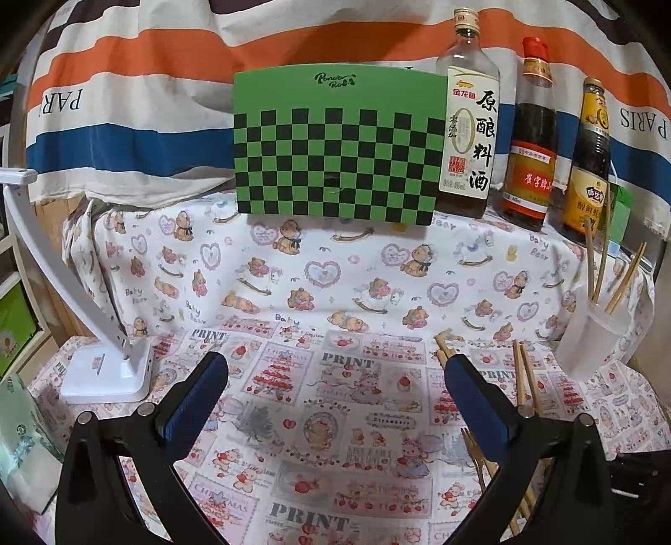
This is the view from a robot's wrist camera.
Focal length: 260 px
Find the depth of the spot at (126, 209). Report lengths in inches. roughly 10.0 in
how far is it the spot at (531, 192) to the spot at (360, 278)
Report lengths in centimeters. roughly 22.5 cm
